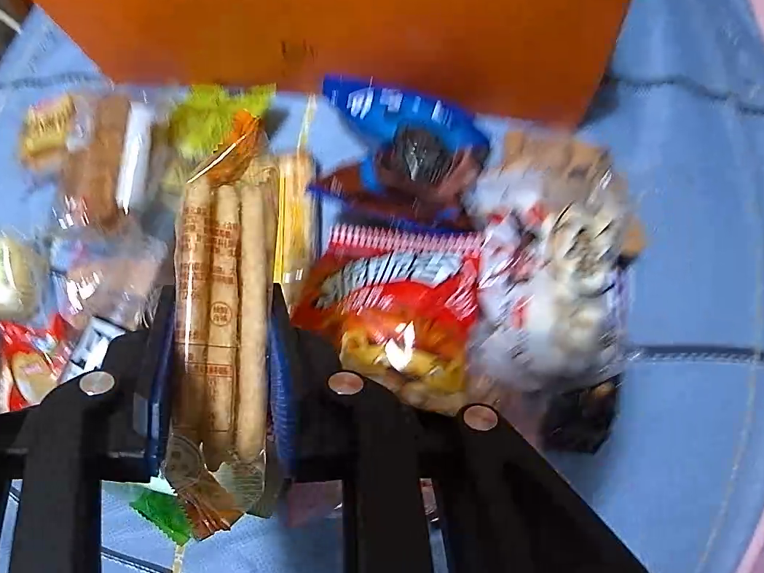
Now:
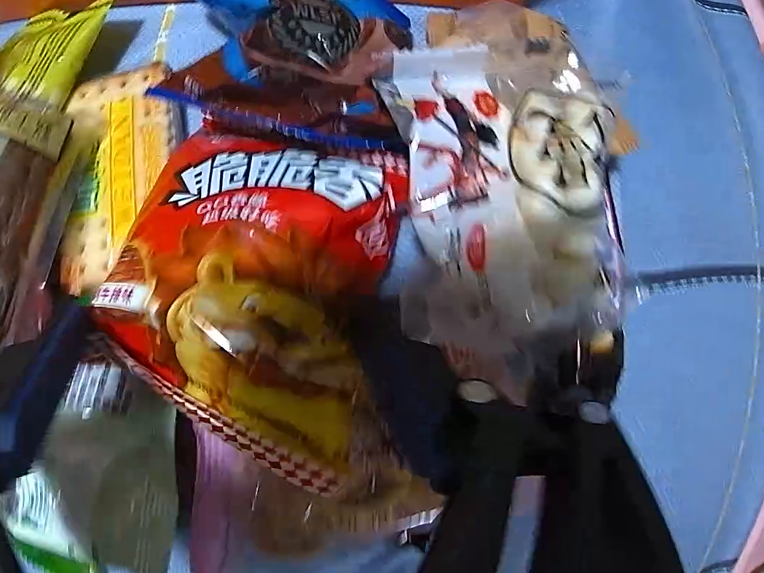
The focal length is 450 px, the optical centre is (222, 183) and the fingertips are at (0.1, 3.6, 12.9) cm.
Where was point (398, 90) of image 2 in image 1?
[476, 205]
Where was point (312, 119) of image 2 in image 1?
[416, 216]
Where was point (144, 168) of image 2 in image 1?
[292, 236]
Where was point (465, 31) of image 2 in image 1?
[530, 152]
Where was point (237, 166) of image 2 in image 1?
[360, 270]
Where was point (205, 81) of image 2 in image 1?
[346, 186]
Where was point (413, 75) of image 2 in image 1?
[488, 192]
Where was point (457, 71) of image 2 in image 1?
[519, 190]
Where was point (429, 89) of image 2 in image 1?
[498, 205]
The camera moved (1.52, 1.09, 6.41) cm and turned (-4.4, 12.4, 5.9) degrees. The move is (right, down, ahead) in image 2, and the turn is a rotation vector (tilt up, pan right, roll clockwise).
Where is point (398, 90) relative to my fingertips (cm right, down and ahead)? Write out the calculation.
Match in image 1: (476, 205)
Lens distortion: too large to triangulate
Depth ≈ 11.9 cm
Right of the camera ≈ 5.0 cm
Down from the camera ≈ -2.6 cm
Offset = (right, down, depth) − fingertips = (5.0, -2.6, 11.9) − (0.1, 3.6, 12.9) = (4.9, -6.2, -1.0) cm
If I closed now, would that point be between the fingertips? no
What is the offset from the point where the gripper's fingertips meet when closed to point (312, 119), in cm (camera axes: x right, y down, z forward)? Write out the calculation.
Match in image 1: (416, 216)
Lens distortion: small
Without the rotation = (416, 216) rotated by (4.4, -12.4, -5.9) degrees = (309, 166)
Disparity in y = 166 − 119 = 47 px
Pixels from centre = 166 − 183 = -17 px
Depth = (focal length × move down − pixels from centre × move ahead) / disparity = (450 × 1.09 − (-17) × 6.41) / 47 = (490.5 − (-108.97)) / 47 = 599.47 / 47 = 12.8 cm
Right of the camera = (x − centre x) × depth / focal length = (312 − 222) × 12.8 / 450 = 2.6 cm
Down from the camera = (y − centre y) × depth / focal length = (119 − 183) × 12.8 / 450 = -1.8 cm
Offset = (right, down, depth) − fingertips = (2.6, -1.8, 12.8) − (0.1, 3.6, 12.9) = (2.5, -5.4, -0.1) cm
If I closed now, would that point be between the fingertips? no
